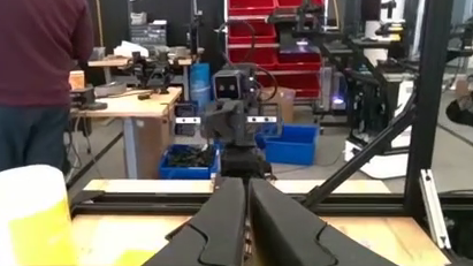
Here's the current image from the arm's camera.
Are the gripper fingertips closer than 0.2 m to the yellow bin at pixel x=20, y=197? nope
